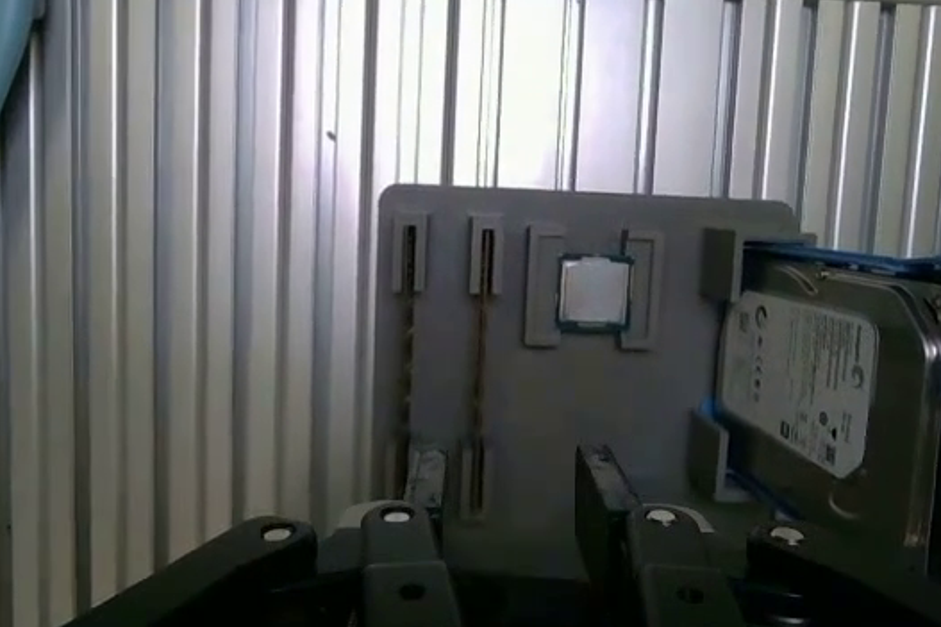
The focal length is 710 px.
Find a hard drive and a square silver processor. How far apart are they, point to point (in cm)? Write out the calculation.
Hard drive: at (856, 388), depth ≈ 24.2 cm
Square silver processor: at (593, 281), depth ≈ 33.6 cm
Offset across the image ≈ 8.2 cm
Depth offset = 33.6 - 24.2 = 9.4 cm
Distance = √(offset across the image² + depth offset²) = √(8.2² + 9.4²) = 12.5 cm
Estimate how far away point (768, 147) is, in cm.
35.3
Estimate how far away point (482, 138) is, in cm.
34.8
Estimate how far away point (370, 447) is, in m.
0.359
